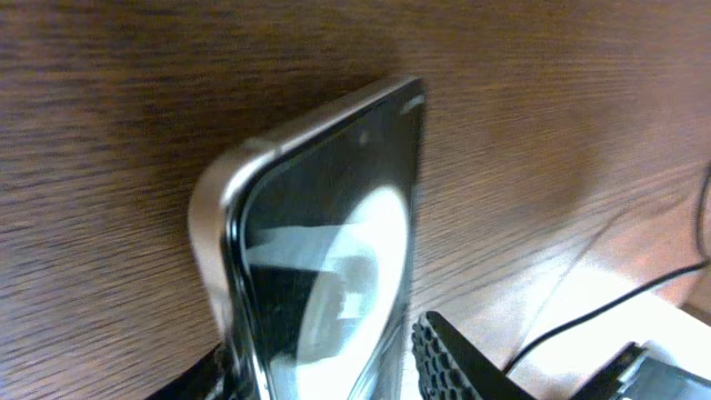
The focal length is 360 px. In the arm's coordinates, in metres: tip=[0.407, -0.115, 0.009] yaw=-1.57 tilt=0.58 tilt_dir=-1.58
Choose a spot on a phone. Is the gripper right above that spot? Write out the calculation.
Phone: at (302, 211)
Where the gripper would land: (342, 316)
Error right in the image ≈ -0.011 m
Error up in the image ≈ 0.037 m
Image right, in the arm's axes = (cos(yaw), sin(yaw)) = (cos(-1.57), sin(-1.57)) = (0.001, -1.000)
Image up, in the arm's axes = (-sin(yaw), cos(yaw)) = (1.000, 0.001)
Move = error right × image right + error up × image up = -0.011 × (0.001, -1.000) + 0.037 × (1.000, 0.001) = (0.037, 0.011) m
New position = tip + move = (0.407, -0.115) + (0.037, 0.011) = (0.444, -0.104) m
Distance to move = √(0.037² + 0.011²) = 0.039 m
Lined up (within 0.02 m)? 0.039 ≥ 0.02, so no
